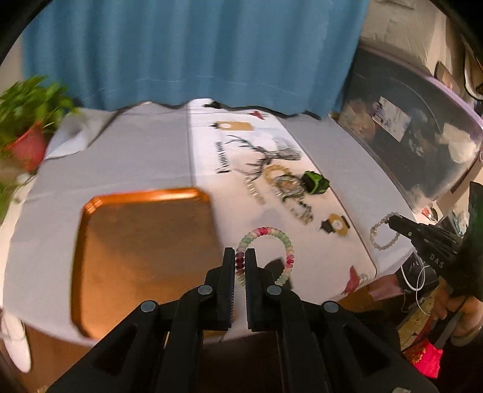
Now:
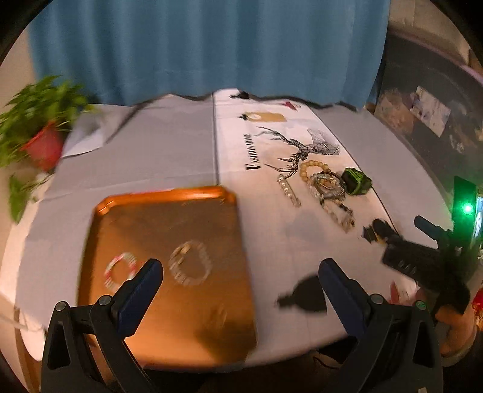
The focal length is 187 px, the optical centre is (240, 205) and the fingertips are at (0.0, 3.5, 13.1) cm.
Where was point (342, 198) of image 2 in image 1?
[302, 196]
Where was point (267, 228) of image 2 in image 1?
[236, 223]
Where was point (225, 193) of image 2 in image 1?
[200, 193]
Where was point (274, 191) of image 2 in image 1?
[242, 191]
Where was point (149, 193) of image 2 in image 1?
[133, 193]
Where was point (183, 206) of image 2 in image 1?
[164, 206]
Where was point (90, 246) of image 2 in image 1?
[80, 244]
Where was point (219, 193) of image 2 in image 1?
[195, 194]
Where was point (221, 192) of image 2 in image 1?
[196, 192]
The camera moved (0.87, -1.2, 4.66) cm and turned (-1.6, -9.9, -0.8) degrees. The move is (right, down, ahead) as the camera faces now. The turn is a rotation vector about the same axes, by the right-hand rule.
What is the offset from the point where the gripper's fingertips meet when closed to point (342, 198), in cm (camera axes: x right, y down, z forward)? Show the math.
In image 1: (302, 196)
Lens distortion: too large to triangulate
Depth: about 30.2 cm
Right of the camera: about 18.6 cm
Down from the camera: about -1.3 cm
From the fingertips = (right, down, depth) - fingertips = (18.6, -1.3, 30.2) - (0.0, 3.5, 13.1) = (18.6, -4.8, 17.1) cm
Would closing now pinch that exact spot? no
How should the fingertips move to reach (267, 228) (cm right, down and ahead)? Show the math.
In image 1: (236, 223)
Lens distortion: too large to triangulate
Depth: about 26.4 cm
Right of the camera = (x - centre x) * depth / focal length = (267 - 240) * 26.4 / 187 = 3.8 cm
Down from the camera = (y - centre y) * depth / focal length = (228 - 205) * 26.4 / 187 = 3.2 cm
From the fingertips = (right, down, depth) - fingertips = (3.8, 3.2, 26.4) - (0.0, 3.5, 13.1) = (3.8, -0.3, 13.3) cm
Would closing now pinch that exact spot? no
